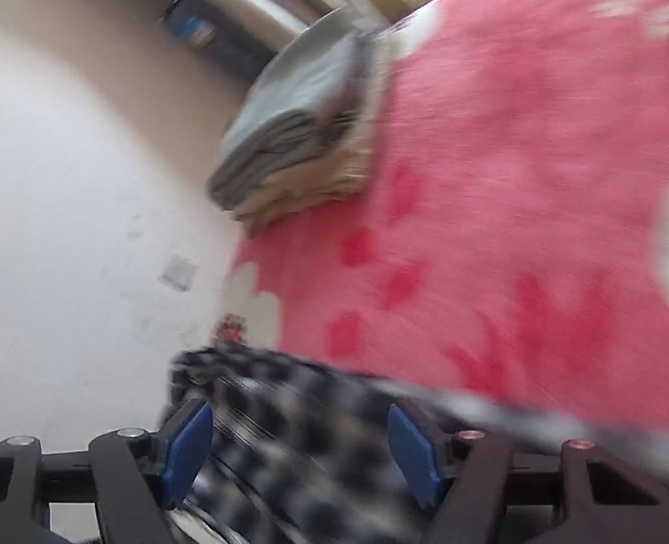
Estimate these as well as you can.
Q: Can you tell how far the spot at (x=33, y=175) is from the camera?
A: 1155 mm
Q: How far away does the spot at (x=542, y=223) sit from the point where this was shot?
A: 354 mm
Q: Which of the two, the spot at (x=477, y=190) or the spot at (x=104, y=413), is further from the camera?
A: The spot at (x=104, y=413)
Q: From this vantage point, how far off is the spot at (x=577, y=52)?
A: 404 mm
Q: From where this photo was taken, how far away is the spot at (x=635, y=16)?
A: 365 mm
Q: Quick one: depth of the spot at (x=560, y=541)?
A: 58 mm
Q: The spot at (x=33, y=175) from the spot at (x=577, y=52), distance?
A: 1275 mm
